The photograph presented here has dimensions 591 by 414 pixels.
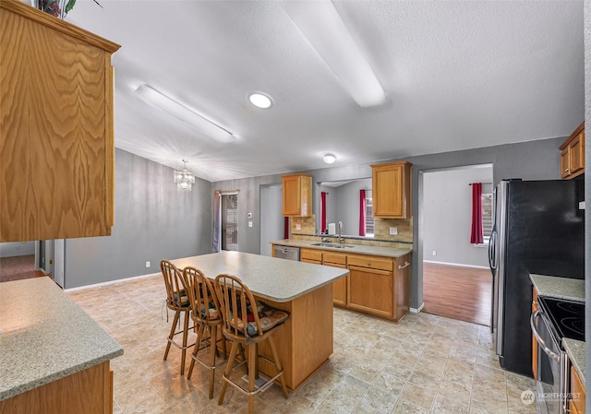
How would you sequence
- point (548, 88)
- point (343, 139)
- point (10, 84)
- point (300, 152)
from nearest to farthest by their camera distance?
1. point (10, 84)
2. point (548, 88)
3. point (343, 139)
4. point (300, 152)

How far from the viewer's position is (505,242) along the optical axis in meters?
2.34

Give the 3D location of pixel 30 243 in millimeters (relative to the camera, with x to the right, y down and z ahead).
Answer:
(-8313, 1161, 8195)

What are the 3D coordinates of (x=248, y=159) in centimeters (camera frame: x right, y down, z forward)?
(-84, -87, 471)

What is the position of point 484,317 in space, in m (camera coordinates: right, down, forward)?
(2.50, 1.47, 3.46)

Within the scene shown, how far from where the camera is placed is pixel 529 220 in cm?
226

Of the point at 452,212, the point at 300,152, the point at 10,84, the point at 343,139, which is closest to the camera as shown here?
the point at 10,84

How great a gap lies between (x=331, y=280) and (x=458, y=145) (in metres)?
2.45

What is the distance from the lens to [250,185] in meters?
5.89

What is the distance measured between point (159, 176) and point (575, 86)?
21.1 ft

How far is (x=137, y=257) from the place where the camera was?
5.41 metres

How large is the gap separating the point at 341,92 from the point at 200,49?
1310 millimetres

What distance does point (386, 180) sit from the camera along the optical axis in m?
3.64

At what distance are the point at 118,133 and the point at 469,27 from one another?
4.77 m

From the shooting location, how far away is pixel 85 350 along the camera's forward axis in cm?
106

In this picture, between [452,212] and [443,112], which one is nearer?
[443,112]

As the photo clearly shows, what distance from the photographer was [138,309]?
3.78 metres

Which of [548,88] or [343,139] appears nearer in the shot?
[548,88]

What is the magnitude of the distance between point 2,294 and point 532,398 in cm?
383

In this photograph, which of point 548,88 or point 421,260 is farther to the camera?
point 421,260

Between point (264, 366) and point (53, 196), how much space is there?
1.98 meters

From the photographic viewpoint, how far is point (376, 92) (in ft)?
7.70

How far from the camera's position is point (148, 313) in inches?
143
